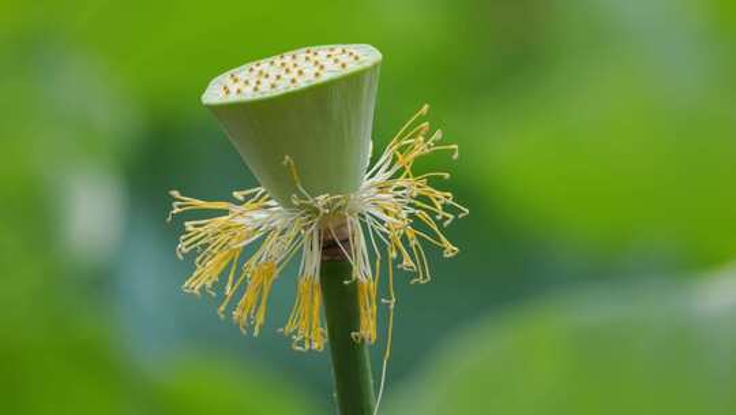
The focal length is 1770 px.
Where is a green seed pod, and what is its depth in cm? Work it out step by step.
Position in the image: (301, 116)
Edge pixels: (221, 122), (372, 111)
Apparent size = sqrt((372 - 221)^2 + (122 - 111)^2) = 151 px
Physical size: about 3.3 cm
Depth = focal length * physical size / apparent size = 1770 * 3.3 / 151 = 38.7 cm
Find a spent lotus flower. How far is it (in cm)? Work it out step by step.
Position in the image: (315, 190)
Edge pixels: (293, 346), (337, 45)
Apparent size = sqrt((337 - 293)^2 + (346 - 45)^2) = 304 px
Physical size: about 7.1 cm
Depth = focal length * physical size / apparent size = 1770 * 7.1 / 304 = 41.3 cm
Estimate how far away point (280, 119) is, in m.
0.38
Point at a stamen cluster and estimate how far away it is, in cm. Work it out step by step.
Position in the image: (308, 231)
Edge pixels: (186, 283), (450, 195)
Apparent size = sqrt((450 - 186)^2 + (283 - 195)^2) = 278 px
Physical size: about 6.8 cm
Depth = focal length * physical size / apparent size = 1770 * 6.8 / 278 = 43.3 cm
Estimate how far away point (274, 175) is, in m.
0.40
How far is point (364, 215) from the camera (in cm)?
42.7
